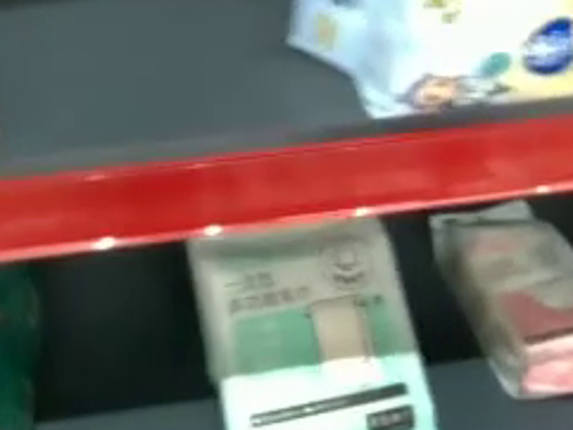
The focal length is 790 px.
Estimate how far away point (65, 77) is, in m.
0.41
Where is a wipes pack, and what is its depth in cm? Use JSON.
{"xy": [315, 359], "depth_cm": 65.5}
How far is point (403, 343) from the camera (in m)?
0.67
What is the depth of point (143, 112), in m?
0.39
